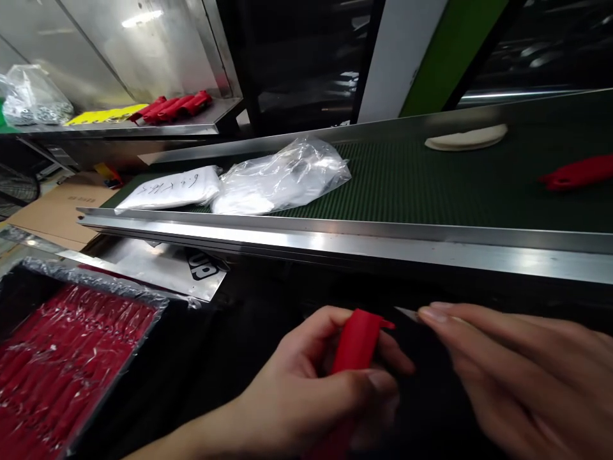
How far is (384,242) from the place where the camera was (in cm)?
27.9

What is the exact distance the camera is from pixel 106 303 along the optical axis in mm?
446

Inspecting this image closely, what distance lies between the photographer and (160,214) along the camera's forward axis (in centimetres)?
36.3

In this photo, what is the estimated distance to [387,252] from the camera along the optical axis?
26.8 centimetres

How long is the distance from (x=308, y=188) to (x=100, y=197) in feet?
3.05

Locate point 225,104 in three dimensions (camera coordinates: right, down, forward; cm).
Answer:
(-18.1, -37.2, 42.8)

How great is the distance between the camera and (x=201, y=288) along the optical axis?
52.7cm

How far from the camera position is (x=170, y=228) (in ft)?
1.25

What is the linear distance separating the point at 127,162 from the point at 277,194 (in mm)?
804

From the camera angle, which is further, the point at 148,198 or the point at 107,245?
the point at 107,245

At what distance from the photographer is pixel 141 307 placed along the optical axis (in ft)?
1.45

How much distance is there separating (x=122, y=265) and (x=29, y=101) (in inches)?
26.01

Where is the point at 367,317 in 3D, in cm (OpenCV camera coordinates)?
(3.8, 7.6, 14.3)

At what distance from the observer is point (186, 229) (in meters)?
0.38

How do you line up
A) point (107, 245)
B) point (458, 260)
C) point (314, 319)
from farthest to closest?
1. point (107, 245)
2. point (458, 260)
3. point (314, 319)

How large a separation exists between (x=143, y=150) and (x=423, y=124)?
0.84 metres

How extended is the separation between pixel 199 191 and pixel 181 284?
14.90 inches

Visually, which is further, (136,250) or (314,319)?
(136,250)

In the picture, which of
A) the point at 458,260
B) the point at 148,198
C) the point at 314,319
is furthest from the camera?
the point at 148,198

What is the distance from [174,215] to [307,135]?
1.075 feet

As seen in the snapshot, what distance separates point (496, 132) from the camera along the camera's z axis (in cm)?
37.6

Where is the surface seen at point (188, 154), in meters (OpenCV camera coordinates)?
(-0.371, -0.319, 0.578)

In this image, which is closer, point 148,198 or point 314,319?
point 314,319
